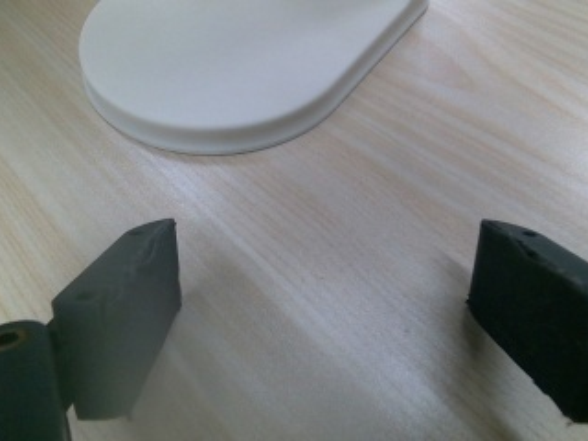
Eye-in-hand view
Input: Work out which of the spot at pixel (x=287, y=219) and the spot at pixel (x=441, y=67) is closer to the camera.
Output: the spot at pixel (x=287, y=219)
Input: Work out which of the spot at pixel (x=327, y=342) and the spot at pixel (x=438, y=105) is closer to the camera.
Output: the spot at pixel (x=327, y=342)
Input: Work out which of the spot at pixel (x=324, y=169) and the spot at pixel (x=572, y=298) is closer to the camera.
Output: the spot at pixel (x=572, y=298)
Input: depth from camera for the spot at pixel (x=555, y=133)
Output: ~14.0 cm
